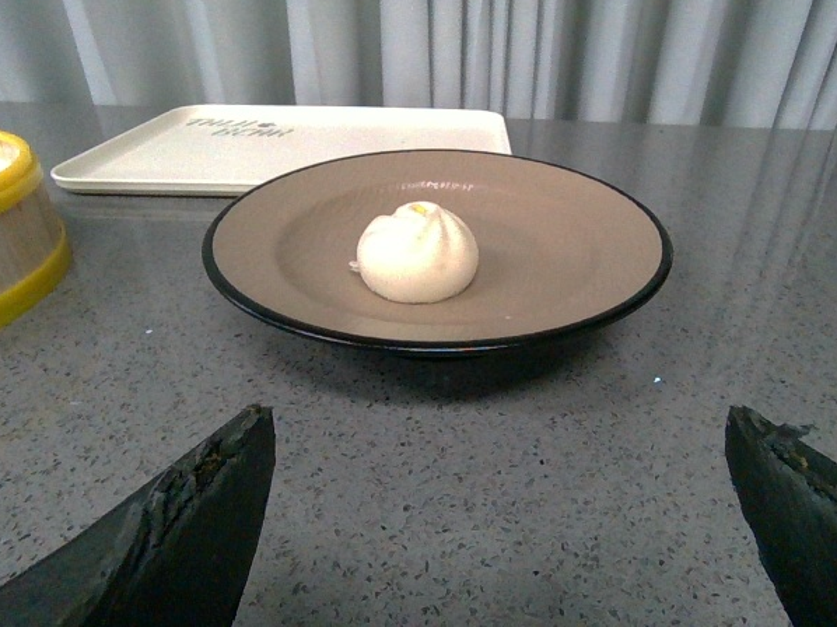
(1) Is the plate at (574, 252) located on the left relative to the gripper in this image?
Solution: No.
(2) if the hand moves 3 inches straight ahead, does it still fall short of the plate at (574, 252)
Solution: Yes.
